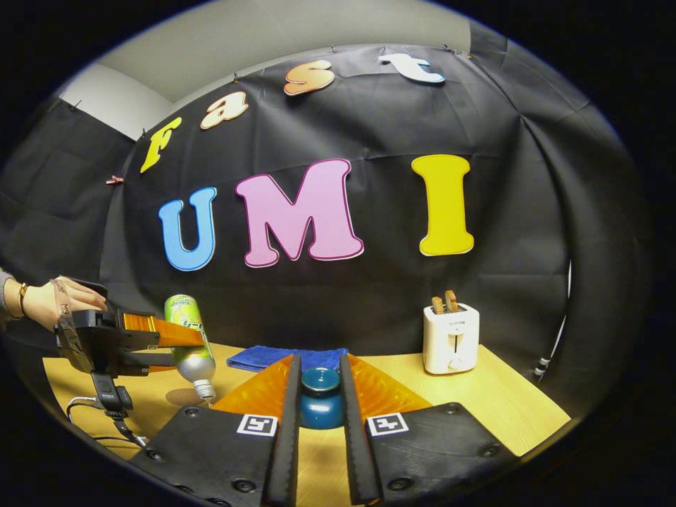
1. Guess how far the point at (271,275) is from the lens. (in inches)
About 28.4in from the camera.
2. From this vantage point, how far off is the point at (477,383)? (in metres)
Maybe 0.352m.
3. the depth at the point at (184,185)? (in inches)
I'd estimate 32.1in.
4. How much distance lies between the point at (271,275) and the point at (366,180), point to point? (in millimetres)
458mm or so.
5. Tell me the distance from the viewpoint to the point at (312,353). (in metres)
Roughly 0.673m from the viewpoint.
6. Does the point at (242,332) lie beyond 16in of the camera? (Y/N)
Y.
